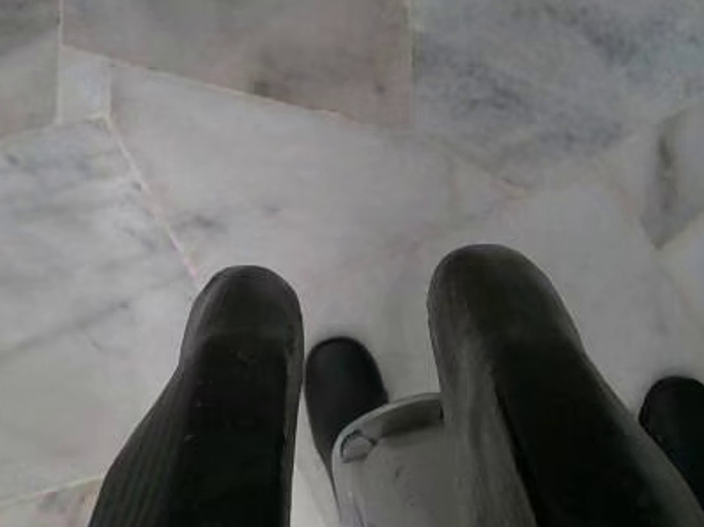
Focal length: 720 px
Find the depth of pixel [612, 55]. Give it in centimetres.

67 centimetres.

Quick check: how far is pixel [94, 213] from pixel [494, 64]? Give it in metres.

0.39 metres.

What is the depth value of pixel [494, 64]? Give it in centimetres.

66 centimetres.

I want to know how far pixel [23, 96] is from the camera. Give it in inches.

25 inches.

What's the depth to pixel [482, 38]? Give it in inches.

26 inches.

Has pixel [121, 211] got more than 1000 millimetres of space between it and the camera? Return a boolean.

False

